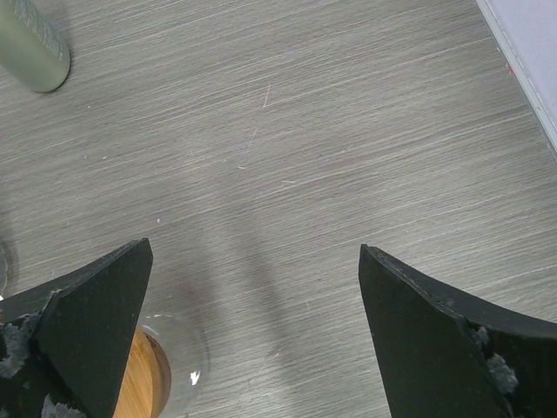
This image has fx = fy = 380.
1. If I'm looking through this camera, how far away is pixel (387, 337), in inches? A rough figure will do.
5
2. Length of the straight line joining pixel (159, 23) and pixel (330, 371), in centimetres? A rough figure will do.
40
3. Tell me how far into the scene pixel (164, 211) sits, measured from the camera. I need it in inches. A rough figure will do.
14
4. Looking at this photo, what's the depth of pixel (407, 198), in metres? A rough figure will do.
0.35
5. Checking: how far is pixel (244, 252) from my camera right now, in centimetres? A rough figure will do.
35
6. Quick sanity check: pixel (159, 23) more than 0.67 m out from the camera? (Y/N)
N
